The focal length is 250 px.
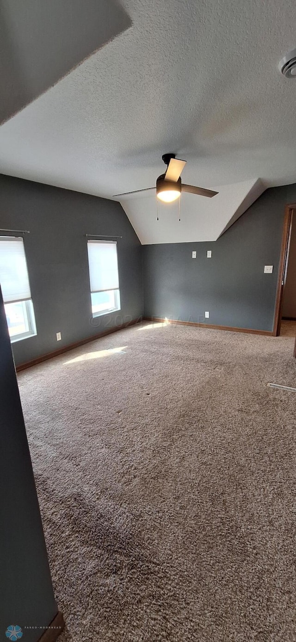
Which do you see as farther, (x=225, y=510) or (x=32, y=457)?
(x=32, y=457)

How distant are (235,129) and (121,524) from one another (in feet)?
9.16

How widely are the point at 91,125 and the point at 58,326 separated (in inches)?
101

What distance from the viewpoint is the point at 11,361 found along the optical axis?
0.74 metres

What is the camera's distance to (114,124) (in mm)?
1827

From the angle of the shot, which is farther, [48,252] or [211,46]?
[48,252]

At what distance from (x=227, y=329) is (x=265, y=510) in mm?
3454

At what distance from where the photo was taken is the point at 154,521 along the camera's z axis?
1328 mm

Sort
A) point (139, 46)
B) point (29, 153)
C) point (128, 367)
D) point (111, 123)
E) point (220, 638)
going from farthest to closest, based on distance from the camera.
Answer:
point (128, 367), point (29, 153), point (111, 123), point (139, 46), point (220, 638)

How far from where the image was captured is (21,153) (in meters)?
2.27

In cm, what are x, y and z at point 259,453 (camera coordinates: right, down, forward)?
(79, 94, 177)

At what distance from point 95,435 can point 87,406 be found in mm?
435

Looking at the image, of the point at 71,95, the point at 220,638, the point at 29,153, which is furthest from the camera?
the point at 29,153

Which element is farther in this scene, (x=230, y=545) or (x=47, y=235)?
(x=47, y=235)

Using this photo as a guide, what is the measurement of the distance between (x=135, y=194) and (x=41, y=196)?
1.38 meters

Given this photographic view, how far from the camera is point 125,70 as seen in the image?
133 cm

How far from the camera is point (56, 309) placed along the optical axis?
142 inches

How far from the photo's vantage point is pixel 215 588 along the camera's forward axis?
3.45 ft

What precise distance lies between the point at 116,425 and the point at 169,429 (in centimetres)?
45

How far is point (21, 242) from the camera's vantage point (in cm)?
305

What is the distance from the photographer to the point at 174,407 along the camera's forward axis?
7.61ft

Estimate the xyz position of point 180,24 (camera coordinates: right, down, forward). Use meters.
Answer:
(0.14, -1.30, 1.09)

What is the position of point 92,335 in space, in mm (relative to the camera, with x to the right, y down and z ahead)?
(-959, 245, 4312)
